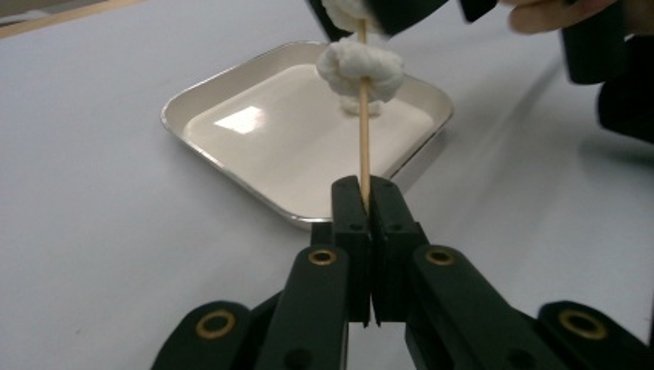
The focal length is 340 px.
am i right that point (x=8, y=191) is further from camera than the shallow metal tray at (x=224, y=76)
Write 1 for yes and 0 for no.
0
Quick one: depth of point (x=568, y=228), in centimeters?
Around 17.7 cm.
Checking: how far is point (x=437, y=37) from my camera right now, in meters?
Around 0.338 m.
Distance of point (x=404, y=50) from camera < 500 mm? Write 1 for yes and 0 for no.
1
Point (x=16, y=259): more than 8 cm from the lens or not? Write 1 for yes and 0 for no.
1
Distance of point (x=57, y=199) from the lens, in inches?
Around 7.2 in.
